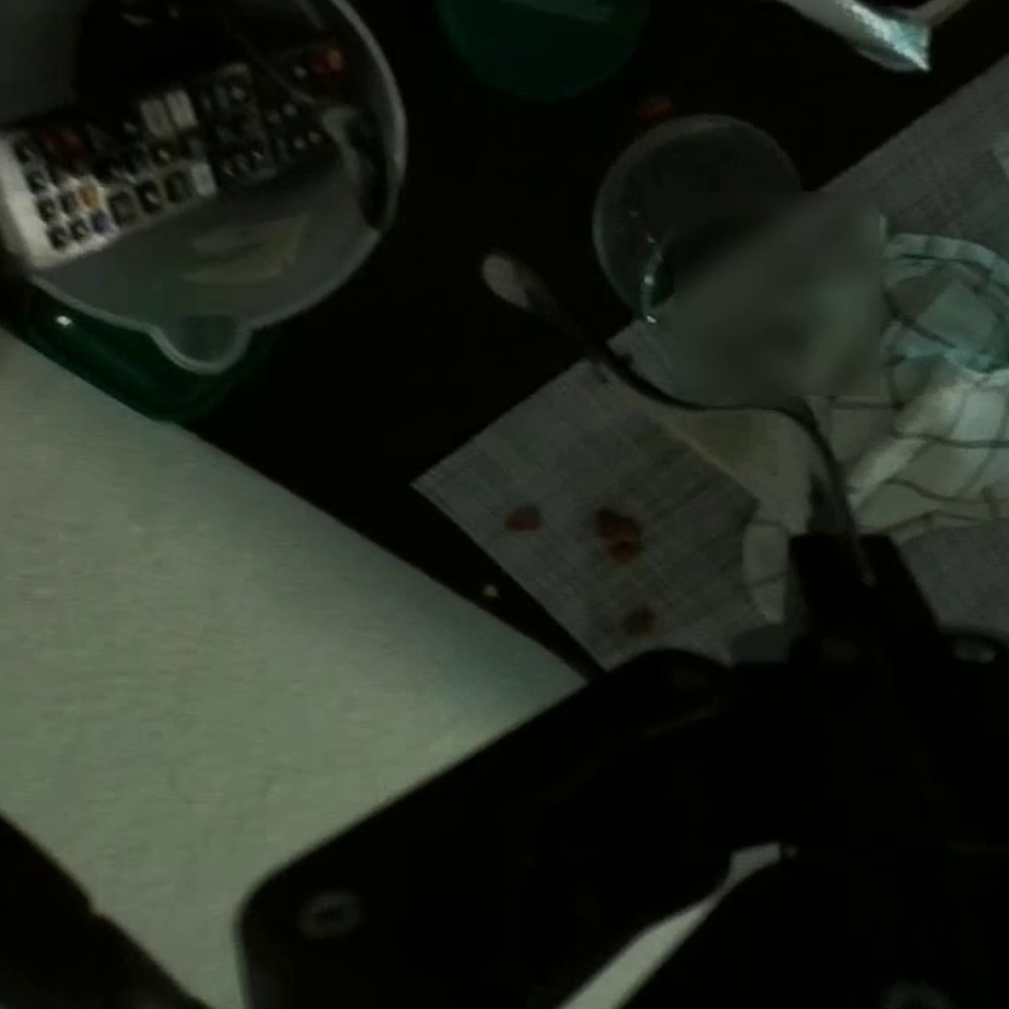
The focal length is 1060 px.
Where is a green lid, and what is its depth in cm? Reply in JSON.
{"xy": [544, 21], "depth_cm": 42.4}
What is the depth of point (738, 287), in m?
0.504
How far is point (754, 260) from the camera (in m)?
0.498
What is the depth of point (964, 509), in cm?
55.5
